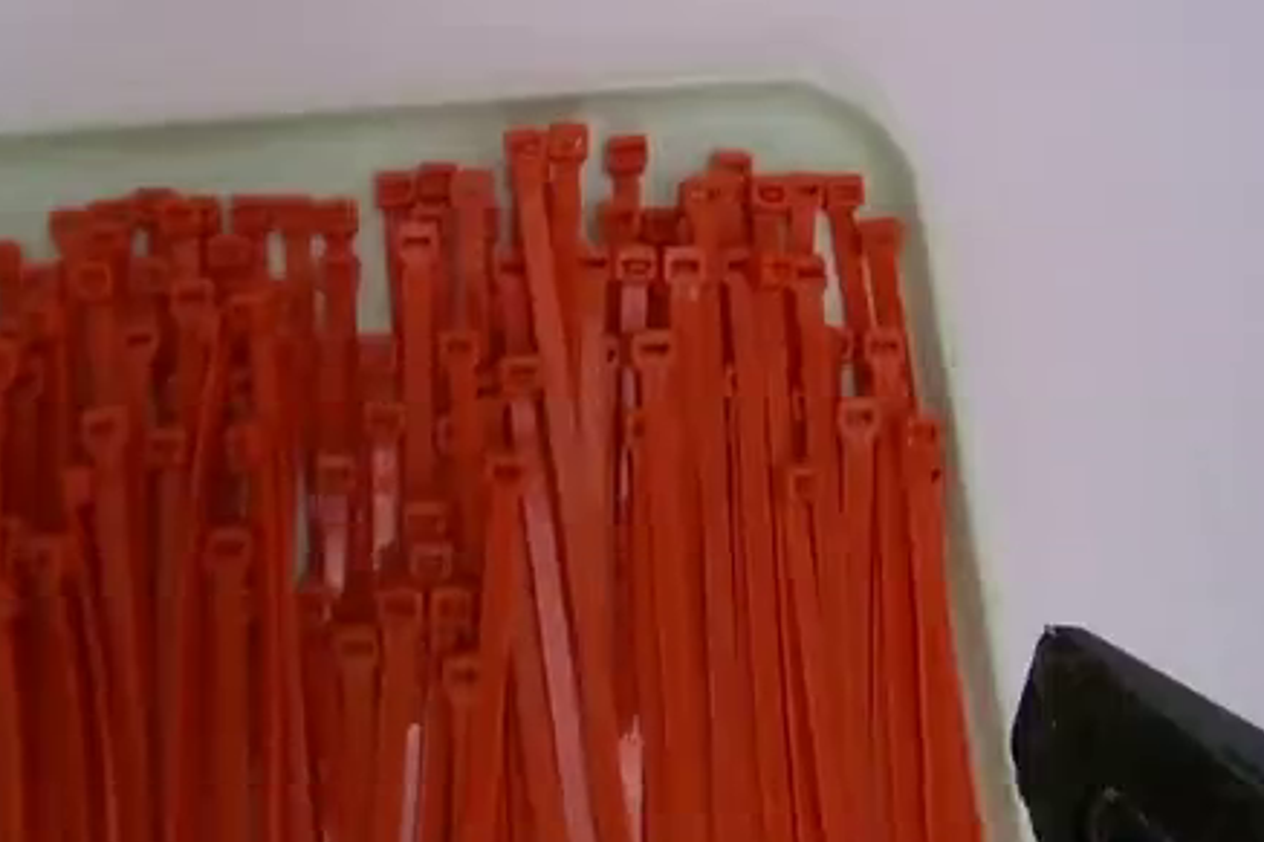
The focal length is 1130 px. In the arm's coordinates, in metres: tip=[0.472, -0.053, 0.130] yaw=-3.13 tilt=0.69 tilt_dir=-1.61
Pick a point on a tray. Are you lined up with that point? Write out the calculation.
Tray: at (331, 125)
Spot straight below the gripper: (445, 615)
Gap right in the picture ~ -0.026 m
Gap up in the picture ~ 0.108 m
Picture right, in the arm's axes = (cos(yaw), sin(yaw)) = (cos(-3.13), sin(-3.13)) = (-1.000, -0.012)
Picture up, in the arm's axes = (-sin(yaw), cos(yaw)) = (0.012, -1.000)
Move = gap right * picture right + gap up * picture up = -0.026 * (-1.000, -0.012) + 0.108 * (0.012, -1.000) = (0.027, -0.108) m
Goal = tip + move = (0.472, -0.053) + (0.027, -0.108) = (0.499, -0.161) m
Distance to move = sqrt(0.027**2 + (-0.108)**2) = 0.111 m
Lined up (within 0.02 m)? 0.111 >= 0.02, so no
